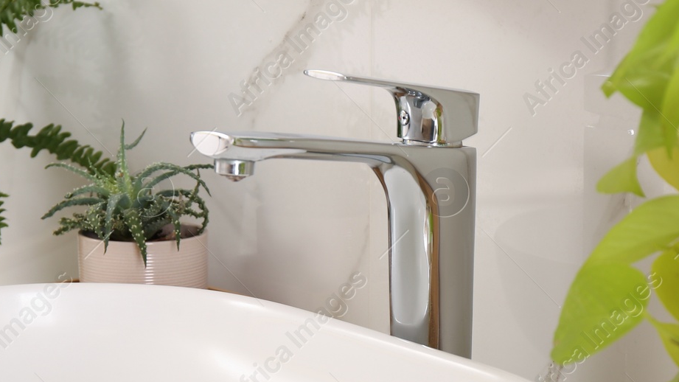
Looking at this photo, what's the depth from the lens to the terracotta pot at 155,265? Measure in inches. It's 49 inches away.
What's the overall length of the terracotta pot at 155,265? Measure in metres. 0.11 metres end to end.
